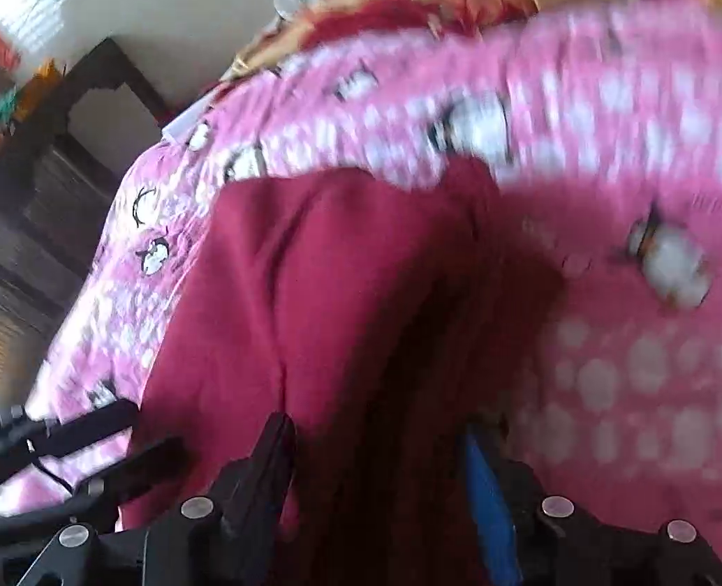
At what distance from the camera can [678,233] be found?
0.460 ft

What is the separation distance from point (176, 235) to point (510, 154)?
0.285 meters

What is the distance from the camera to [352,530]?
11.9cm

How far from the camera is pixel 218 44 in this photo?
4.354 feet

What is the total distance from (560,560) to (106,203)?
2.665 m

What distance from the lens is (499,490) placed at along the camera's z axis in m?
0.082

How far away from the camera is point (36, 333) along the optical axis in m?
1.763

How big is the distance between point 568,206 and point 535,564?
0.156m

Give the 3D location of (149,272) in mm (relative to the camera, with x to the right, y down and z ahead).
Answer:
(-184, -20, 345)

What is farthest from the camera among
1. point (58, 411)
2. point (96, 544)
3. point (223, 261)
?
point (58, 411)

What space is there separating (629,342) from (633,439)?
36 mm

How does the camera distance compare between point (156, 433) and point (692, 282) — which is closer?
point (692, 282)

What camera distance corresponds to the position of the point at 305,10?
0.491 meters

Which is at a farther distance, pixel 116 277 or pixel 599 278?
pixel 116 277

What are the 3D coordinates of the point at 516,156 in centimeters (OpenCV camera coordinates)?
(7.7, -6.9, 19.8)

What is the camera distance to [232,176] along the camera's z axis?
0.341 metres

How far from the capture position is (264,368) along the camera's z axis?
0.572 ft
